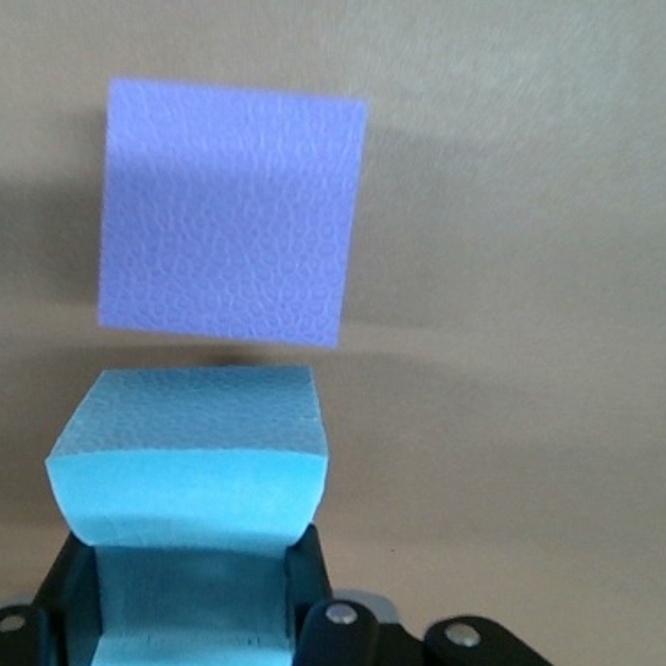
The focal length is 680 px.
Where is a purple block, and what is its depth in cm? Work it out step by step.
Position in the image: (231, 215)
Opposite edges: (103, 201), (351, 224)
Apparent size = sqrt((351 - 103)^2 + (224 - 201)^2) = 249 px
True size: about 5.7 cm
Depth = focal length * true size / apparent size = 680 * 5.7 / 249 = 15.6 cm
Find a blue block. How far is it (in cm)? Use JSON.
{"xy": [191, 458], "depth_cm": 14.7}
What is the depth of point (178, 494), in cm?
14.8
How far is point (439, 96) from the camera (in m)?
0.206
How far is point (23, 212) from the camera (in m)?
0.216
